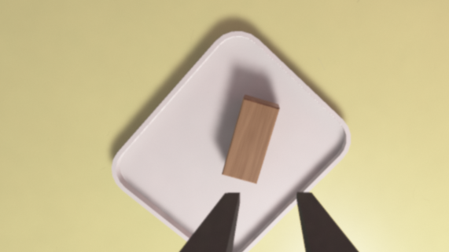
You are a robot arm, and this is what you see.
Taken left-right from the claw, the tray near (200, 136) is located 6 cm to the left.
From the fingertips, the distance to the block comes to 11 cm.
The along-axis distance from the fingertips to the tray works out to 14 cm.
